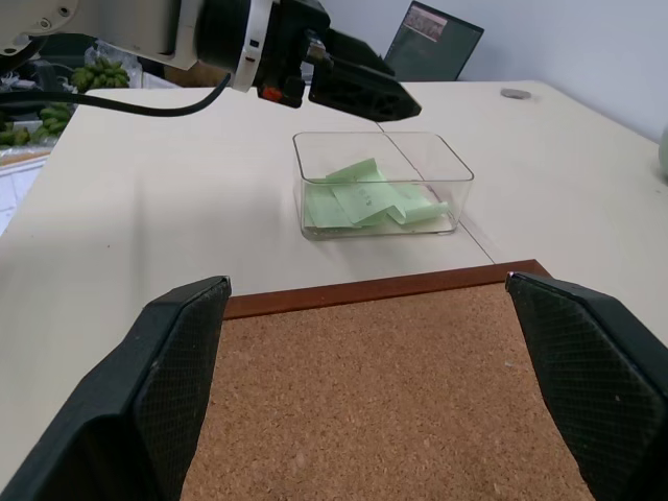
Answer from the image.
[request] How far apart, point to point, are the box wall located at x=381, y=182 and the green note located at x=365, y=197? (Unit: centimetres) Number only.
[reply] 2.4
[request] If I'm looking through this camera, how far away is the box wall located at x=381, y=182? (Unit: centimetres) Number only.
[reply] 38.4
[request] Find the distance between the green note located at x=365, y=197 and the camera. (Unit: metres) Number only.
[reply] 0.375
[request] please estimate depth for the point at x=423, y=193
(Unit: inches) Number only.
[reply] 15.4
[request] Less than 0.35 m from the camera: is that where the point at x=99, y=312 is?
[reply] yes
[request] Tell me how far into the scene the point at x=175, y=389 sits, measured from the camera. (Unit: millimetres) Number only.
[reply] 67
